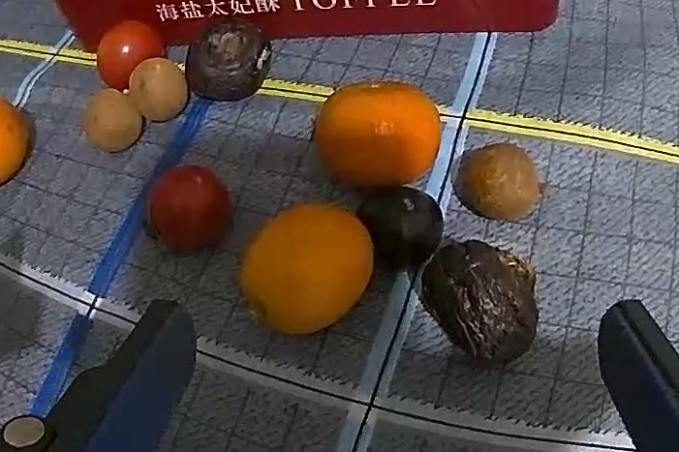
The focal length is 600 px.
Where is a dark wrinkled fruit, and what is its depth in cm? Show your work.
Position in the image: (478, 291)
Edge pixels: (476, 240), (482, 362)
Size in pixels = sqrt((482 - 476)**2 + (362 - 240)**2) = 122 px
True size ~ 3.4 cm
Distance from the camera = focal length * true size / size in pixels = 600 * 3.4 / 122 = 16.7 cm
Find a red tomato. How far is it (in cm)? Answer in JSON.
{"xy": [129, 43], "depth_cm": 22.9}
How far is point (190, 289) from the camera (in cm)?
18.9
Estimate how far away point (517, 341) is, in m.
0.152
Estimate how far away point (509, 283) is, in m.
0.154
